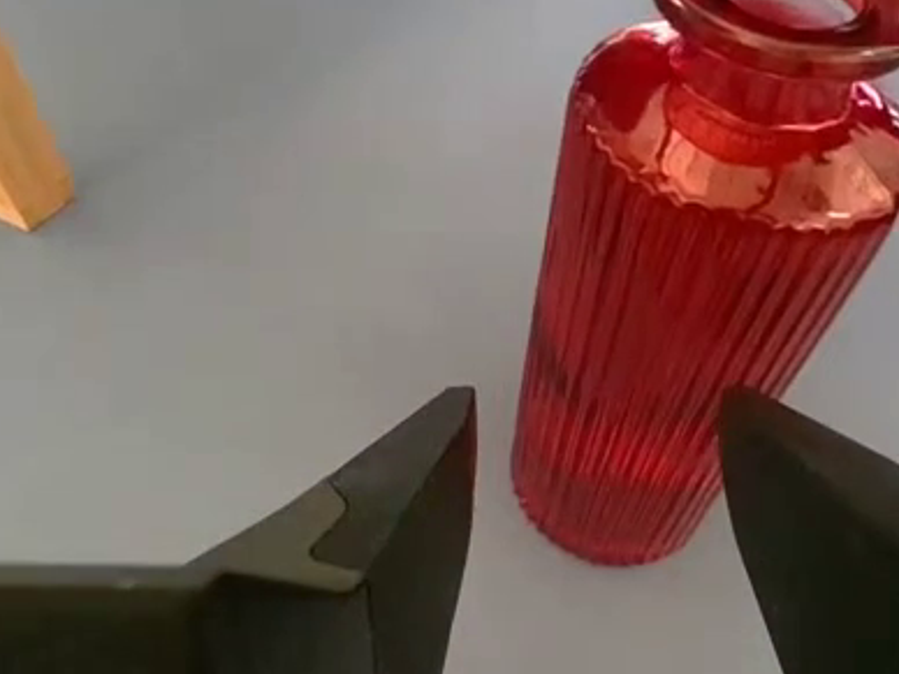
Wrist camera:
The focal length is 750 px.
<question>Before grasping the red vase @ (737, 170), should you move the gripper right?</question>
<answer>yes</answer>
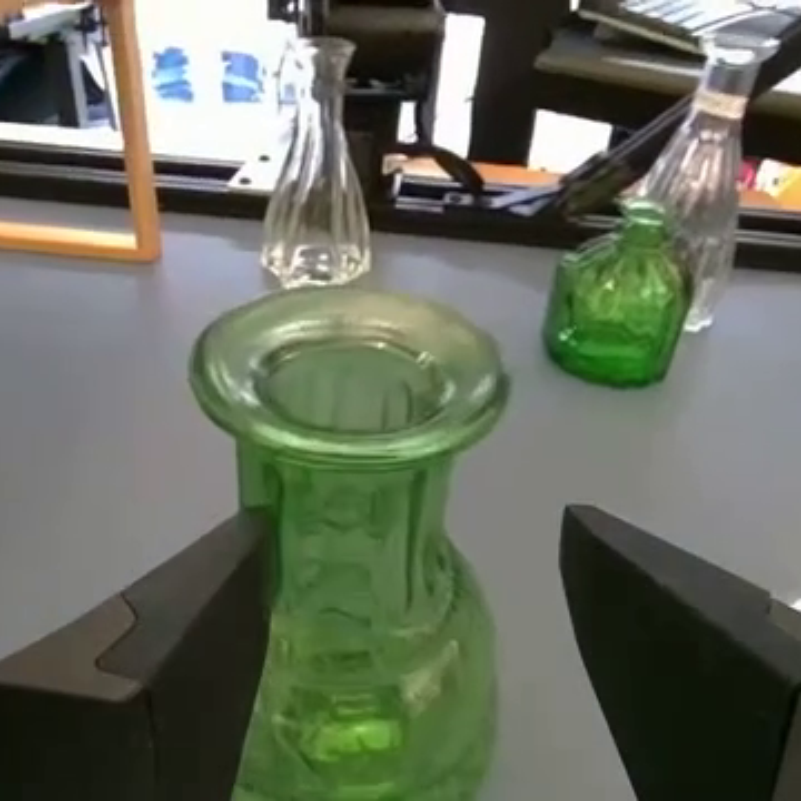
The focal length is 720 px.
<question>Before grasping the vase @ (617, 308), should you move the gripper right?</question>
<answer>yes</answer>
